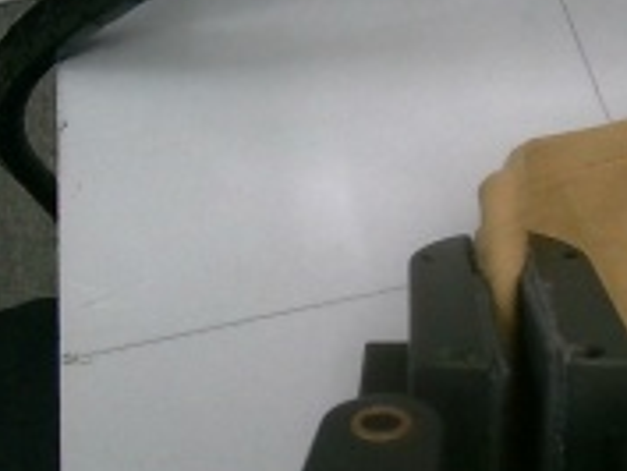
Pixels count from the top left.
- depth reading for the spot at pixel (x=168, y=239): 14.9 cm.
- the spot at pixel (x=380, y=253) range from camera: 14.0 cm.
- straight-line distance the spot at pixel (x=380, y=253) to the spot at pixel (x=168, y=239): 4.0 cm.
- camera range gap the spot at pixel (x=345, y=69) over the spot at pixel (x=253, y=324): 2.2 cm.
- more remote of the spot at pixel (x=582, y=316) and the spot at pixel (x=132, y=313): The spot at pixel (x=132, y=313).
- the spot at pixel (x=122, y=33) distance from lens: 17.3 cm.
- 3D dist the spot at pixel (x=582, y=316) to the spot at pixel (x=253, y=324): 7.0 cm.
